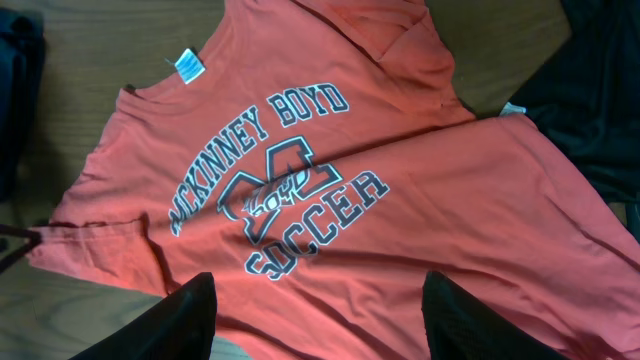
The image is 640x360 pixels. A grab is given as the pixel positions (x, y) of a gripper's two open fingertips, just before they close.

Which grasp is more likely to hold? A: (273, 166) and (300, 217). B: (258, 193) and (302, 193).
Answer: A

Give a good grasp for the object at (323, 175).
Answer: [[274, 171], [286, 214]]

